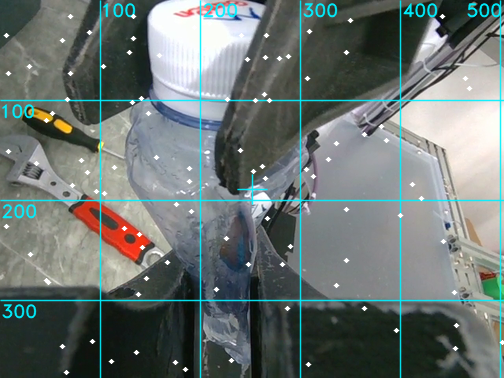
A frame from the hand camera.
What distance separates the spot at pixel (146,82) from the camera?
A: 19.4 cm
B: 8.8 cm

B: 8.8 cm

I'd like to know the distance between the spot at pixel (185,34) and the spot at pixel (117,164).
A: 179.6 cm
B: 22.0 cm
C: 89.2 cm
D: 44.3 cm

D: 44.3 cm

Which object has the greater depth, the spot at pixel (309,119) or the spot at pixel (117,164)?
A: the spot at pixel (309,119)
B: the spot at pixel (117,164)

B: the spot at pixel (117,164)

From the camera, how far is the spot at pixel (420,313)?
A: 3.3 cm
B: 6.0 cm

A: 3.3 cm

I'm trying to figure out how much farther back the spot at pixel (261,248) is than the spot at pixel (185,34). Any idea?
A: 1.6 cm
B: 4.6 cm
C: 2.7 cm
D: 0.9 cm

B: 4.6 cm

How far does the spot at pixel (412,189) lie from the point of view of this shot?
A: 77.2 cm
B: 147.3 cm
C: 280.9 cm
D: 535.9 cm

A: 77.2 cm

